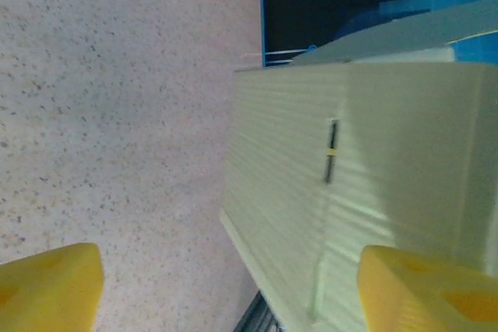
[INFO] the paper box seen at (401, 173) depth along approach from the gripper tips (inches): 0.5
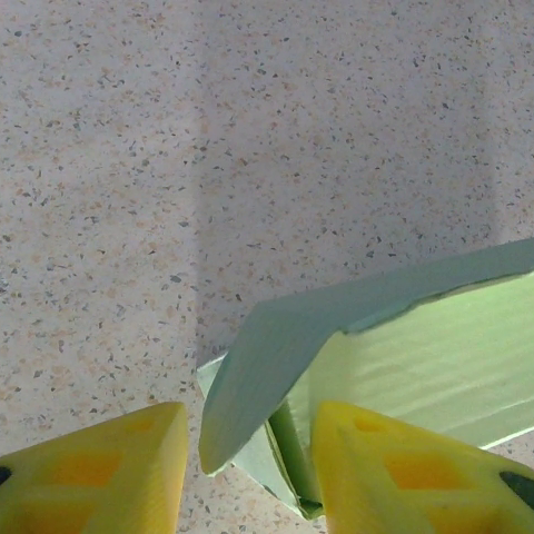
[INFO] the box seen at (468, 345) depth along approach from the gripper tips (inches): 0.9
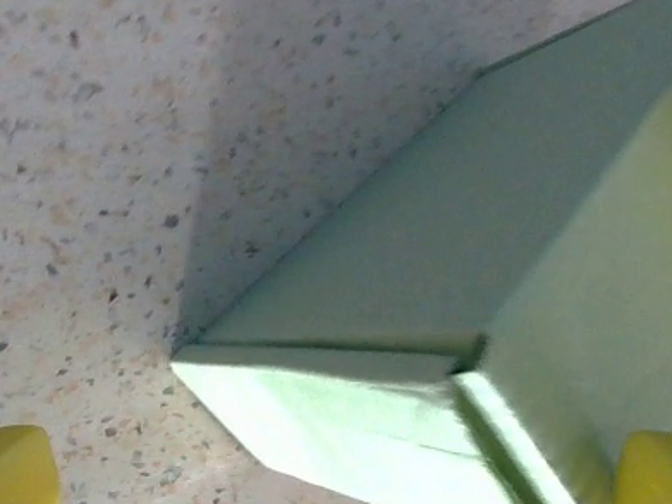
[INFO] the box seen at (358, 408) depth along approach from the gripper tips (inches): 0.7
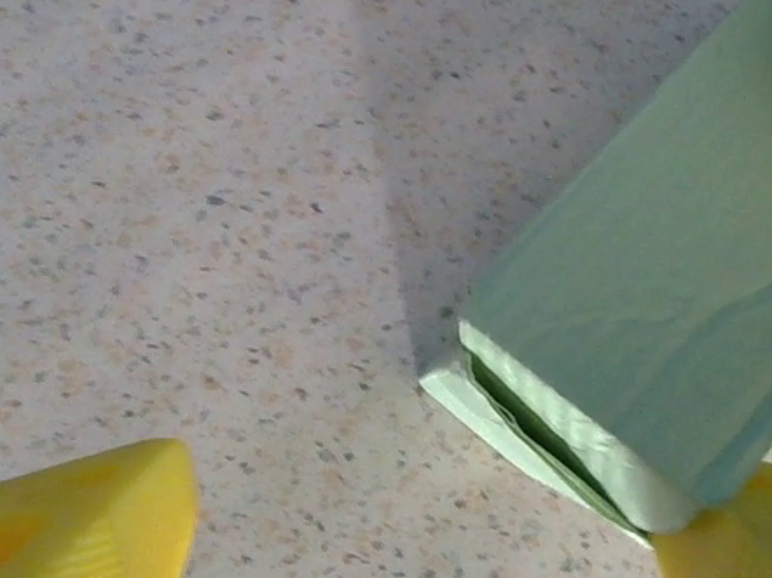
[INFO] the paper box seen at (692, 264) depth along approach from the gripper tips (inches): 0.2
